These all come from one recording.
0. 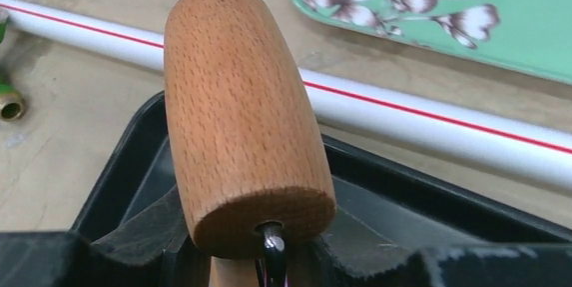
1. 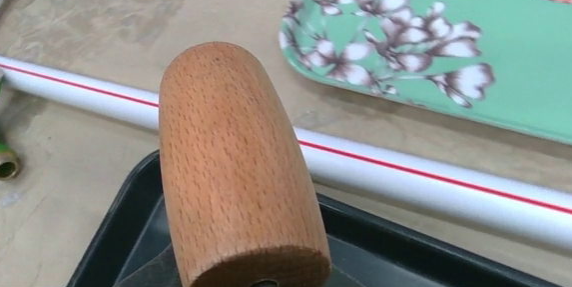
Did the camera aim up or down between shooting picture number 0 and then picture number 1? up
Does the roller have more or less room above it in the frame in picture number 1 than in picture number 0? more
